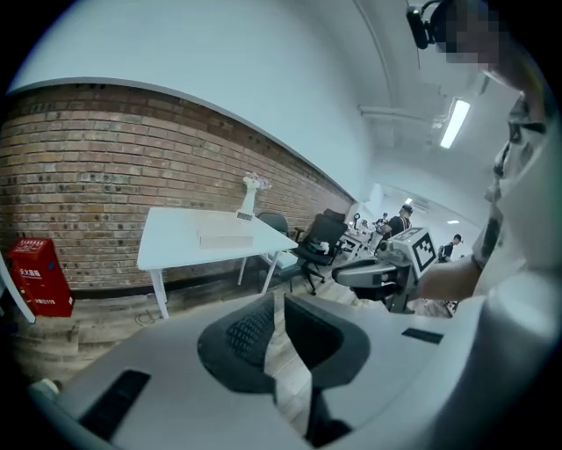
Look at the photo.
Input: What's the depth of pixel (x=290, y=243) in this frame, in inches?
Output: 33.6 in
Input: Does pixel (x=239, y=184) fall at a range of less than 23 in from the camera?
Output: No
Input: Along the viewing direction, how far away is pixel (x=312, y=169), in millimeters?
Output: 1615 mm
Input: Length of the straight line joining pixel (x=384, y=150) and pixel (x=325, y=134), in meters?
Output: 2.780 m
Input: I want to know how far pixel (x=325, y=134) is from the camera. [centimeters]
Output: 131.5 cm
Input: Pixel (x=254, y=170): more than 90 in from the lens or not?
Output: No
